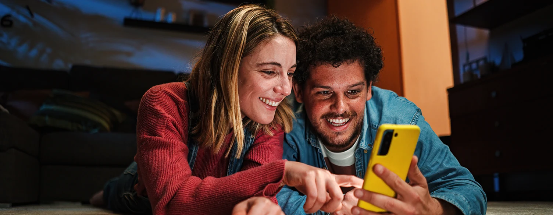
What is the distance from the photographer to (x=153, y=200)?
0.86m

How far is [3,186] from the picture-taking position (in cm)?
181

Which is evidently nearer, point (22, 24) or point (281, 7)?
point (22, 24)

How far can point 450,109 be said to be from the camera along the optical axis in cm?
255

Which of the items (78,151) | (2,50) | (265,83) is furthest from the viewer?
(2,50)

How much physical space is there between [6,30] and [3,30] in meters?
0.02

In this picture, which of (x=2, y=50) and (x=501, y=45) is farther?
(x=2, y=50)

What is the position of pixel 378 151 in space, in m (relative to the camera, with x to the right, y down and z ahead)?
(0.18, 0.08, 0.76)

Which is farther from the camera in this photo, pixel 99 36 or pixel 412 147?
pixel 99 36

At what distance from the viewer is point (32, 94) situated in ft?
9.01

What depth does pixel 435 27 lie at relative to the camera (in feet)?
9.84

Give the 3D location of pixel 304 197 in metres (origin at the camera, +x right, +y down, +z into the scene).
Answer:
(0.07, 0.24, 1.09)

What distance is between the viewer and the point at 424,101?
2898 mm

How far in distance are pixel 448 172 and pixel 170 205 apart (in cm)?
73

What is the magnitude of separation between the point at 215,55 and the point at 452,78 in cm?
235

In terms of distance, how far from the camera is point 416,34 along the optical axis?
2.91 meters

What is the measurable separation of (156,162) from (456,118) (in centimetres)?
211

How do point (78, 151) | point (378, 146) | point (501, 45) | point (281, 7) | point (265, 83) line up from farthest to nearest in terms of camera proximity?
point (281, 7) > point (501, 45) > point (78, 151) > point (265, 83) > point (378, 146)

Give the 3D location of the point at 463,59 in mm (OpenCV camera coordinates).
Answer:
(1368, -348, 3055)

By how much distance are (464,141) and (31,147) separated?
239 centimetres

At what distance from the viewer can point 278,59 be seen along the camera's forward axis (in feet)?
3.67

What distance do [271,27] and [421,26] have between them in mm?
2080

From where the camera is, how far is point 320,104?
129cm
